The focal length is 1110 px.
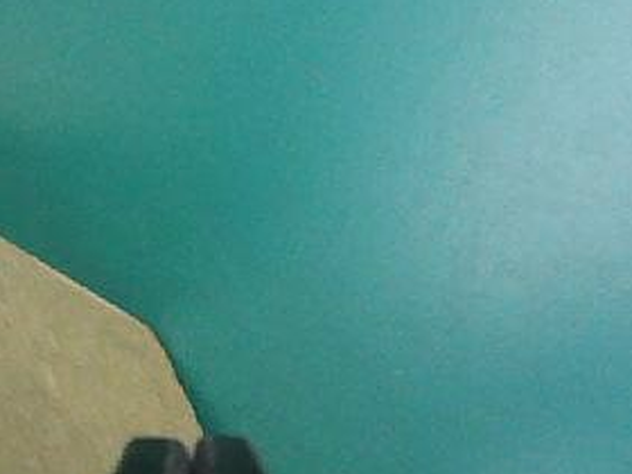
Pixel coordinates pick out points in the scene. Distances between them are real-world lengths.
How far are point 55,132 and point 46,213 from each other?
2.1 cm

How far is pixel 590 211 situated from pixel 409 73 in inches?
1.89

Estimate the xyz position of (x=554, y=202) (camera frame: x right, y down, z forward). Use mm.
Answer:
(49, -7, 241)

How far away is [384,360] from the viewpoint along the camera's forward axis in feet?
0.824

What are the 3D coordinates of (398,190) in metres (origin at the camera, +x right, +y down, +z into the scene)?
(0.018, -0.010, 0.250)

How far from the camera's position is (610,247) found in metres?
0.237

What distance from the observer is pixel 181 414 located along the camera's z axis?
249 millimetres

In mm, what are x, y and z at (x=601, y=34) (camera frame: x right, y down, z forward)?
(58, -41, 238)

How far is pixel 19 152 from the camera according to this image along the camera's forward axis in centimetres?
27.6

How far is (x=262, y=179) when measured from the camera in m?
0.259

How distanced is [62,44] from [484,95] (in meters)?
0.104

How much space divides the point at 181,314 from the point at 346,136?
0.189 feet

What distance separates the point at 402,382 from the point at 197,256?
5.6cm

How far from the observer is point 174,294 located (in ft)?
0.870

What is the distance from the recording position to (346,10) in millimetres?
254

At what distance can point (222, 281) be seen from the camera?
26.2 cm

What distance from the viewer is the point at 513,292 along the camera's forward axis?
243 mm

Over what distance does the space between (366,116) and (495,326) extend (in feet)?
0.176
